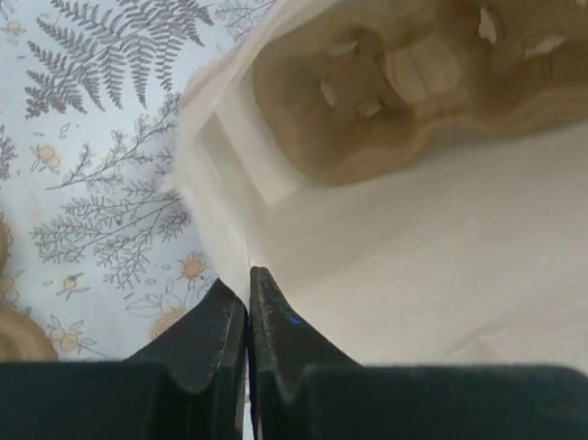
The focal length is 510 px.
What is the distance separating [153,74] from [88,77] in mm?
47

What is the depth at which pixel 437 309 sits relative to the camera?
0.217 meters

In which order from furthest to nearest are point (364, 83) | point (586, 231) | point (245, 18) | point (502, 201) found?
point (245, 18), point (364, 83), point (502, 201), point (586, 231)

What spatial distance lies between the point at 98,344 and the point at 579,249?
0.306 m

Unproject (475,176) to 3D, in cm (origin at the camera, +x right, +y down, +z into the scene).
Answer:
(8.6, -2.1, 25.2)

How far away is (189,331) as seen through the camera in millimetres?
92

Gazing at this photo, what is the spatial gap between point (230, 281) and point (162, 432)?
0.091m

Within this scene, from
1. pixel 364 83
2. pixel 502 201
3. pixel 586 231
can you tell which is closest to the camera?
pixel 586 231

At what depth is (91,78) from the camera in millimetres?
358

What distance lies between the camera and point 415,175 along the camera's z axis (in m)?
0.274

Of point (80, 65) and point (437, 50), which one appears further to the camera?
point (80, 65)

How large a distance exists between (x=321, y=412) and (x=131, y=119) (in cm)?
36.9

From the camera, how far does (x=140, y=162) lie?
37.2 centimetres

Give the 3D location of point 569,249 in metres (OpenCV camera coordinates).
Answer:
(0.108, 0.011, 0.209)

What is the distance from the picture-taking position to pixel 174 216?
382 millimetres

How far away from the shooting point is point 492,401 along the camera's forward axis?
0.109 ft

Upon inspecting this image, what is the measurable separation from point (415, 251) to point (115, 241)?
8.73 inches

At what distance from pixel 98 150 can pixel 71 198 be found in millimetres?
40

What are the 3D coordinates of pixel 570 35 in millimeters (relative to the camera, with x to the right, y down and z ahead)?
(109, -73, 208)

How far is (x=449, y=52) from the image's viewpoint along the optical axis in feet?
0.802

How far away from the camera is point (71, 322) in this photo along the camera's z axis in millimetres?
353

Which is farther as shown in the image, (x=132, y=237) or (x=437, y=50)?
(x=132, y=237)
